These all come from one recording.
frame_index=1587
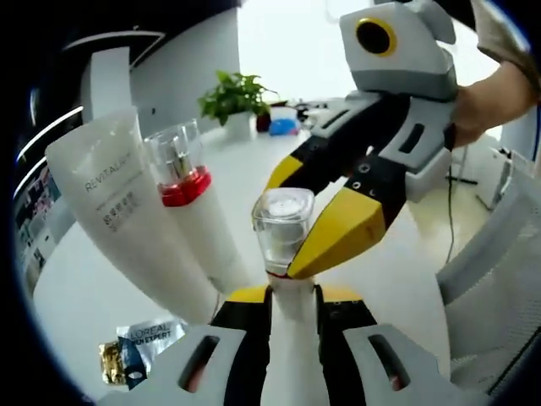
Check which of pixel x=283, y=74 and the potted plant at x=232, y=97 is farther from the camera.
Pixel x=283, y=74.
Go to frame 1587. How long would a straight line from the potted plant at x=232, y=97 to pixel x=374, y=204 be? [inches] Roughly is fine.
33 inches.
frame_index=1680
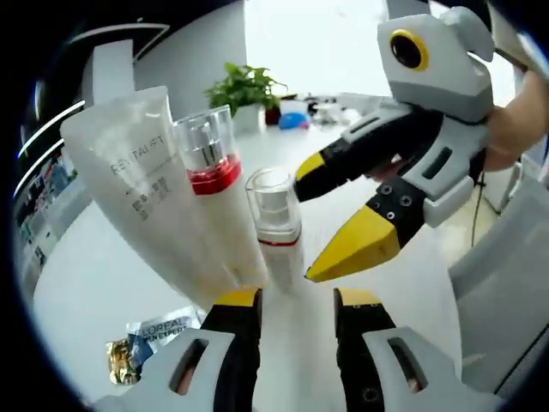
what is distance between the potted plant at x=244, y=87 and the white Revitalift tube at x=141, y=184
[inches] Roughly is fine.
33 inches.
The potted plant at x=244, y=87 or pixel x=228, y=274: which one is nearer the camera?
Pixel x=228, y=274.
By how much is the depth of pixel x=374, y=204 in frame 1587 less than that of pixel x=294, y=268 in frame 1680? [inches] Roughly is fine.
3 inches.
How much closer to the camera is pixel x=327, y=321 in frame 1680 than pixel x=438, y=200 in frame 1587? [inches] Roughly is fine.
5 inches.
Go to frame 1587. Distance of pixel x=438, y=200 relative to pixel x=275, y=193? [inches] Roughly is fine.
14 inches.
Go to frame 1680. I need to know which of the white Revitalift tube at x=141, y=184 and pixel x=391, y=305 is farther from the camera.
Pixel x=391, y=305.
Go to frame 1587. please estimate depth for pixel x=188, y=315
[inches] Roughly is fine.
4 inches.
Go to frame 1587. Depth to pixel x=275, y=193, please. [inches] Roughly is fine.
4 inches.
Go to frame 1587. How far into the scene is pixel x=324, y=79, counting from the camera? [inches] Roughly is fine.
68 inches.
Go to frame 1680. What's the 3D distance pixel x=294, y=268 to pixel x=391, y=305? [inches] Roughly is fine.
4 inches.
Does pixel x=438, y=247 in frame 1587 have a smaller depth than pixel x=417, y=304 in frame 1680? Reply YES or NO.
NO.
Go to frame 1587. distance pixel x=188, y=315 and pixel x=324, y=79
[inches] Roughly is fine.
93 inches.
